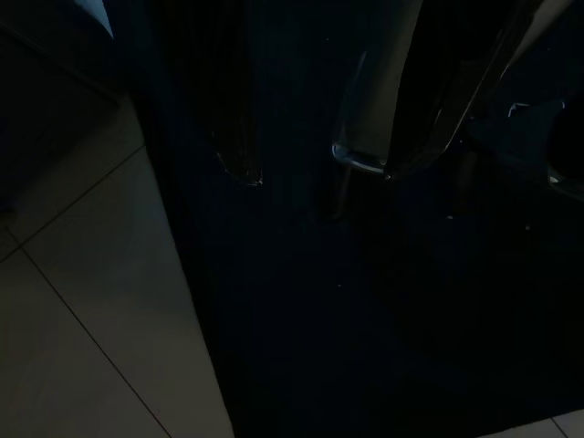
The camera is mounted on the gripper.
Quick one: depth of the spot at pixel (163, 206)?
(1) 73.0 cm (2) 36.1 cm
1
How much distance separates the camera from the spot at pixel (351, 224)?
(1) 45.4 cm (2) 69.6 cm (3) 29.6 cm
2
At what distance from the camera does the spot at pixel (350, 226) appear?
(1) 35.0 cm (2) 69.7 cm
2
